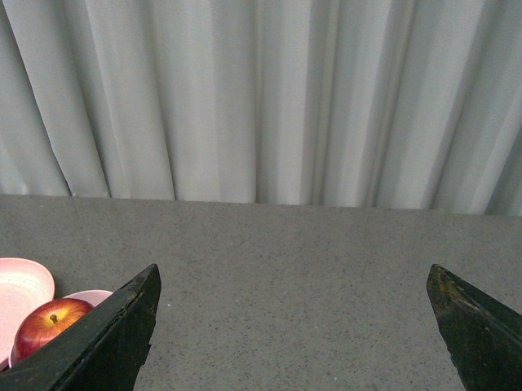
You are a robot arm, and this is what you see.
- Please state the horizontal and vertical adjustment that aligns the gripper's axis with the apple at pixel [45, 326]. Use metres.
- Left by 0.220 metres, then down by 0.196 metres.
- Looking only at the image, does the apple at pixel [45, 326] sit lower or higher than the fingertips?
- Lower.
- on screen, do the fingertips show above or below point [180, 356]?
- Above.
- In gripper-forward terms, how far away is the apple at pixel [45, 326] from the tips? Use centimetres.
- 13.4 centimetres.
